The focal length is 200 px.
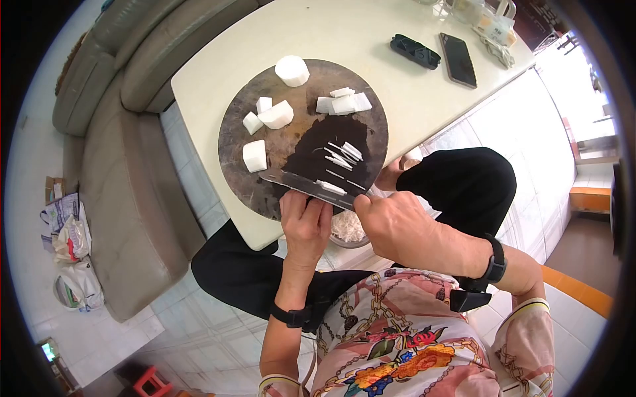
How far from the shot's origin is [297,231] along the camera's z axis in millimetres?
275

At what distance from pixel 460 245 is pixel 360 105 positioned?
25.8cm

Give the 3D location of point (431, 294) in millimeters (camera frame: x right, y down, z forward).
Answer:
(211, 156, 306)

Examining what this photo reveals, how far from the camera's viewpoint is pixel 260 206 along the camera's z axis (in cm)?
34.5

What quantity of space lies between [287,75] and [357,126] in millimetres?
148

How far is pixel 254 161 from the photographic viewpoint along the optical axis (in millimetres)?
322

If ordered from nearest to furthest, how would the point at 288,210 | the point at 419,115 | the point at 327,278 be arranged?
the point at 288,210, the point at 419,115, the point at 327,278

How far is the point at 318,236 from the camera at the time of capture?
29.6 centimetres

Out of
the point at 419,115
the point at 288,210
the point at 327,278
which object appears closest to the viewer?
the point at 288,210

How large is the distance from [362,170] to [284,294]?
23.9 cm

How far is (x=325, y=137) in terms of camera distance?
0.322 meters

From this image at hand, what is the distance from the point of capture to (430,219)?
201mm

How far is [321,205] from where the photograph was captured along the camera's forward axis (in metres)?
0.294

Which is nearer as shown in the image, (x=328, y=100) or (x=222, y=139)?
(x=328, y=100)

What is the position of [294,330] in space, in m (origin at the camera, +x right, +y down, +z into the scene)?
(-0.040, 0.214, 0.311)

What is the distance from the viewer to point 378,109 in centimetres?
30.4

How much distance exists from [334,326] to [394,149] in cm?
35.5

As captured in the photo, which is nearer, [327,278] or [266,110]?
[266,110]

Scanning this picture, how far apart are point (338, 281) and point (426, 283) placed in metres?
0.199

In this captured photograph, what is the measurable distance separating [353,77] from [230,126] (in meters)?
0.247

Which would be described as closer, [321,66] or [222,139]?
[321,66]

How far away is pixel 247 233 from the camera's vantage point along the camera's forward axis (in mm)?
395

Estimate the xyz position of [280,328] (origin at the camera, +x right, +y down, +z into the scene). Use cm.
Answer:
(-6.2, 20.5, 30.3)
